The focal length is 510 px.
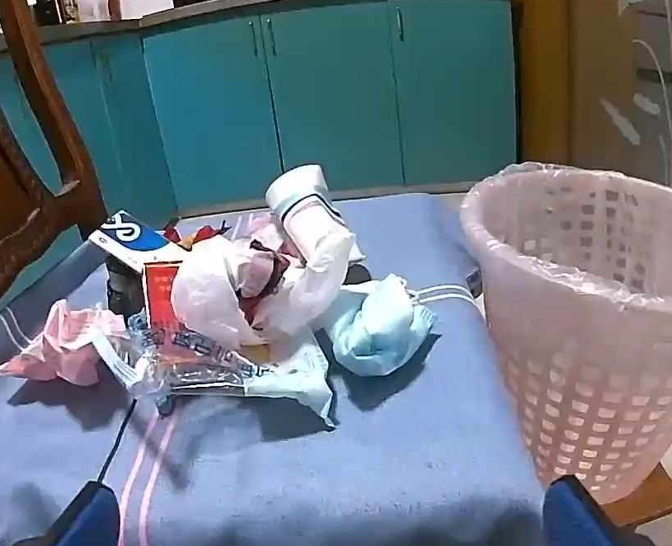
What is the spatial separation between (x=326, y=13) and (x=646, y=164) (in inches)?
43.41

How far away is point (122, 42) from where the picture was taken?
1.417 metres

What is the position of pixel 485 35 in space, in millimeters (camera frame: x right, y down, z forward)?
(494, -812, 1539)

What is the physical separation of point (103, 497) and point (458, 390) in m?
0.236

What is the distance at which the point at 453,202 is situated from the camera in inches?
68.17

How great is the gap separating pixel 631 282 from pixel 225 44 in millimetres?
1503

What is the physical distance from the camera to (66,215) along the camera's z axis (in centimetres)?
50.5

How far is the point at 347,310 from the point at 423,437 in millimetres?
93

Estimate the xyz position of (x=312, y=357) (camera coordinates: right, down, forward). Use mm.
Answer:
(-14, 50, 299)

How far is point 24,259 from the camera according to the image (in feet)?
1.391

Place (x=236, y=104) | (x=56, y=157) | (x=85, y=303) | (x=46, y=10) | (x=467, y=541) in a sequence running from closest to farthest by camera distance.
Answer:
1. (x=467, y=541)
2. (x=85, y=303)
3. (x=56, y=157)
4. (x=46, y=10)
5. (x=236, y=104)

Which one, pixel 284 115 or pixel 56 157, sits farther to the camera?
pixel 284 115

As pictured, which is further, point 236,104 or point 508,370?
point 236,104

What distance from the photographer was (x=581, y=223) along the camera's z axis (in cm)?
50.8

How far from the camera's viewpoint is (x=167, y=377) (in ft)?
0.891

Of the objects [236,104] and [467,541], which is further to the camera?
[236,104]

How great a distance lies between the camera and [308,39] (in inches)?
61.73

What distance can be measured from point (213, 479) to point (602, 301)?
0.250 m

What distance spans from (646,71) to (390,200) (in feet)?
2.256

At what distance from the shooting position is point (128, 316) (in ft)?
1.291

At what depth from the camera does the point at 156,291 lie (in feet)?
1.117

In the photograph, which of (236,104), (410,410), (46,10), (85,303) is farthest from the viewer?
(236,104)

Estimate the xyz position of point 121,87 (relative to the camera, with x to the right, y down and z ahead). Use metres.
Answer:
(-0.655, -0.596, 1.414)
